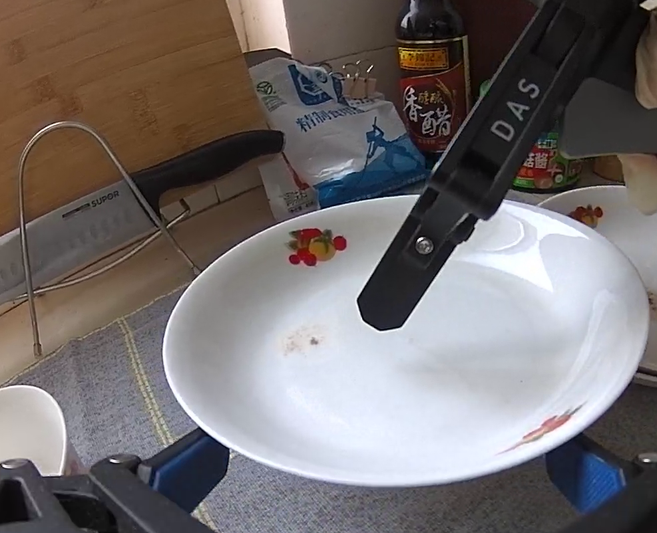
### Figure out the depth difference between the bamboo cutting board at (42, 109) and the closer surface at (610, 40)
17.7 cm

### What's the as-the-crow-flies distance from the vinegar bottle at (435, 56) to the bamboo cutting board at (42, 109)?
32.4 cm

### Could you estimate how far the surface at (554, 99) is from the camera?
12.0 cm

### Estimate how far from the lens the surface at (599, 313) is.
15.1 cm

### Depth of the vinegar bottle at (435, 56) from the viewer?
40.0 cm

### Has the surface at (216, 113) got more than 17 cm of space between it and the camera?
Yes

